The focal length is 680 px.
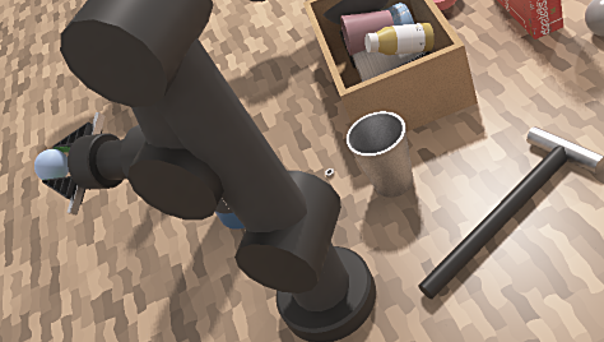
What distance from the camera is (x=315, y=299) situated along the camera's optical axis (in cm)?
86.4

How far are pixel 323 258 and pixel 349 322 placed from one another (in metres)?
0.119

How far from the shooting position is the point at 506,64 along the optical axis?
3.688ft

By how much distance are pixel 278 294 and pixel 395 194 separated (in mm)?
232

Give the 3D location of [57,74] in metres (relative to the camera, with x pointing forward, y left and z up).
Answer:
(1.643, 0.591, 0.233)

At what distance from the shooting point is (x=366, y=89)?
1027 mm

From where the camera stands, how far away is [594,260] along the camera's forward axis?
0.837 metres

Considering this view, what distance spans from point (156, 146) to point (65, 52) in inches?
5.47

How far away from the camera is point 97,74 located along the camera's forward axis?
61.2cm

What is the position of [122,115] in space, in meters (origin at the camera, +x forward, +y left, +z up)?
(1.422, 0.374, 0.116)

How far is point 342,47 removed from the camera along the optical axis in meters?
1.310

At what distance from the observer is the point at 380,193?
3.357 ft

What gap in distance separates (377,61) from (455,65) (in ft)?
0.486

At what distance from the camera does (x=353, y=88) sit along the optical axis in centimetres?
102.7

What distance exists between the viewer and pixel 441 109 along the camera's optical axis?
1.081m

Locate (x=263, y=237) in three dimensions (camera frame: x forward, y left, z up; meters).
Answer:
(0.767, 0.043, -0.075)
